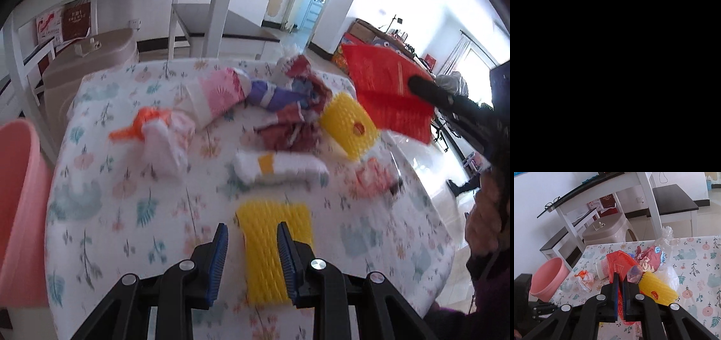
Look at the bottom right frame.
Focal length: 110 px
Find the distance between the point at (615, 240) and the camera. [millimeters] 653 millimeters
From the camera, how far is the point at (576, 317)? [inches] 2.6 inches
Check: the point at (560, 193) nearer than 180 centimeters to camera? Yes
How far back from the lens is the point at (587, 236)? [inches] 27.7 inches
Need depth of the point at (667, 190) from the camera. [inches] 35.0 inches
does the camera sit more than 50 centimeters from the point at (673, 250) No
